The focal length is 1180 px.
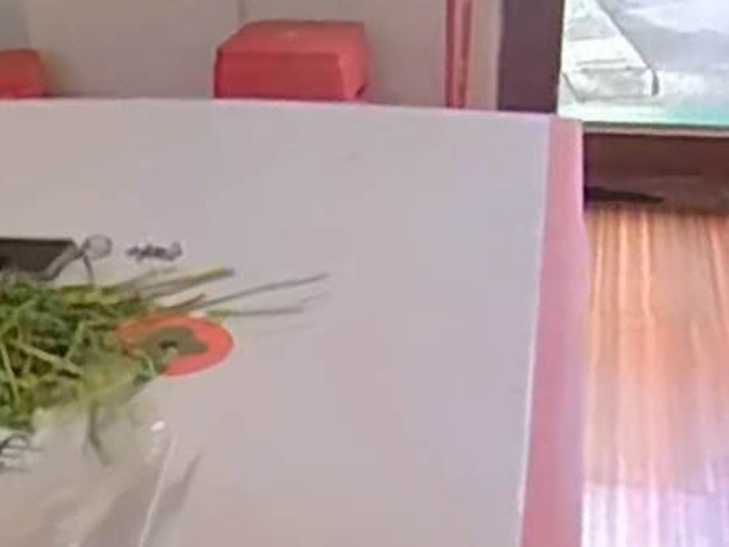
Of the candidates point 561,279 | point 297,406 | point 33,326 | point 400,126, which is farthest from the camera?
point 400,126

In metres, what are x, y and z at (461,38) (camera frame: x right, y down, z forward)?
(0.229, -0.565, 2.891)

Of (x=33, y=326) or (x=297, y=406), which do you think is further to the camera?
(x=33, y=326)

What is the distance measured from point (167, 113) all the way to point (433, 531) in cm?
75.0

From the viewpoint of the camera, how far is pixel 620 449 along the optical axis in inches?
85.88

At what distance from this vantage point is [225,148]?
4.653 ft

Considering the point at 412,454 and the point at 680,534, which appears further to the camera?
the point at 680,534

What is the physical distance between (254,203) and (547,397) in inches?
24.95

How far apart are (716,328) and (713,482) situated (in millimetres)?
649

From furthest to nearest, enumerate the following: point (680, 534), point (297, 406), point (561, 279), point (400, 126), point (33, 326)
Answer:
point (680, 534) → point (400, 126) → point (561, 279) → point (33, 326) → point (297, 406)

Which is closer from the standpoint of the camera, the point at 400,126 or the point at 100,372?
the point at 100,372

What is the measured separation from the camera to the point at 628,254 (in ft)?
9.621

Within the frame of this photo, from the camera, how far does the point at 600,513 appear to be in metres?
2.031

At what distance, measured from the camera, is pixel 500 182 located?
128.9 centimetres

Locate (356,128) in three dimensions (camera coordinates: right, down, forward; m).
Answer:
(-0.010, -0.169, 1.385)

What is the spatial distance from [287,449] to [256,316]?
20.5 cm

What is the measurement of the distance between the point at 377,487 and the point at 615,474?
1389mm

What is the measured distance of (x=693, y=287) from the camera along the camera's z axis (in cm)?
287.0

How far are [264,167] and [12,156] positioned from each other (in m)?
0.301

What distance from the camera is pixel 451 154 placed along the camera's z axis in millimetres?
1325

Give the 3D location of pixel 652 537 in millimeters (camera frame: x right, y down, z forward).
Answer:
(471, 436, 1996)

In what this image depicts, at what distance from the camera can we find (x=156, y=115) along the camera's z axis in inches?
55.69

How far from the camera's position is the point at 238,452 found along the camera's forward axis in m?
0.790
